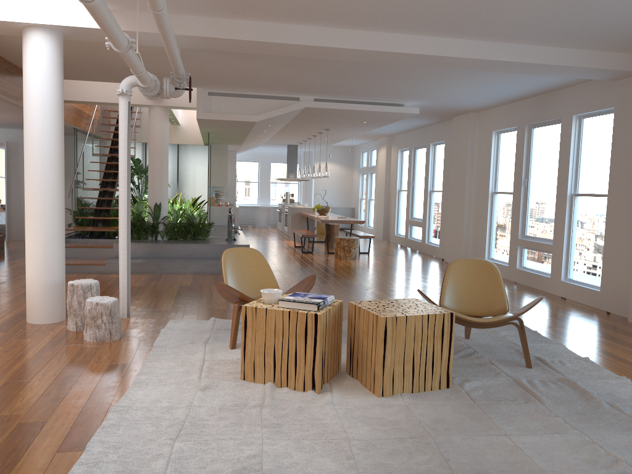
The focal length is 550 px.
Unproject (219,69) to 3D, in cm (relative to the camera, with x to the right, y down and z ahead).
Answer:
(-117, -203, 664)

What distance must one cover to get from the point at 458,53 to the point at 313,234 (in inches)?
242

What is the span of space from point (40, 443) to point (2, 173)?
10463 mm

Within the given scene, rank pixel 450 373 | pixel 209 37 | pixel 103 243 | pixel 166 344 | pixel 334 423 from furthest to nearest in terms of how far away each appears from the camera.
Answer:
pixel 103 243 → pixel 209 37 → pixel 166 344 → pixel 450 373 → pixel 334 423

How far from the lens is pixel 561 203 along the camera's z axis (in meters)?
7.16

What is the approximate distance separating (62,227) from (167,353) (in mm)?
1759

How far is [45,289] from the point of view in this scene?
4.94m

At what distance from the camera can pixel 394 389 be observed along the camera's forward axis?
3.47m

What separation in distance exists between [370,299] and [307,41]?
3042mm

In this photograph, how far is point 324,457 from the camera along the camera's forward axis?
2654 millimetres

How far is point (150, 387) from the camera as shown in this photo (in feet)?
11.4

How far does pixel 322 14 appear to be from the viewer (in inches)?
186

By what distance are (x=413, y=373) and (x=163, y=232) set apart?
6313mm

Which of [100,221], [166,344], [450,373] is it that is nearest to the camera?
[450,373]

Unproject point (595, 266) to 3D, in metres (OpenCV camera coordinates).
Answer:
(3.38, 0.36, 6.61)

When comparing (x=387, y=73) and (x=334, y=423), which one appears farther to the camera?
(x=387, y=73)

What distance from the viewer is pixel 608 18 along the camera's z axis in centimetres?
458

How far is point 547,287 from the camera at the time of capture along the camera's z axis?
7.44m

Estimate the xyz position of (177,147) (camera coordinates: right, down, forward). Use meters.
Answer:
(-3.36, -2.16, 13.26)

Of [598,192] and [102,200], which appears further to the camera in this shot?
[102,200]

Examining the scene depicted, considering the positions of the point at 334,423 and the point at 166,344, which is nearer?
the point at 334,423

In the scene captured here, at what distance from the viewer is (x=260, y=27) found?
499 centimetres

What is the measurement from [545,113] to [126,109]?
552 centimetres
